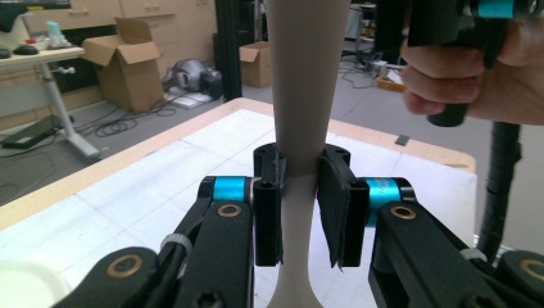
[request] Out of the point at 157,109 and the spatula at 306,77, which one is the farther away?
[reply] Farther: the point at 157,109
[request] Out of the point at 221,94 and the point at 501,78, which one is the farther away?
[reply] Farther: the point at 221,94
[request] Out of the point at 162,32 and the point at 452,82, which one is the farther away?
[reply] Farther: the point at 162,32
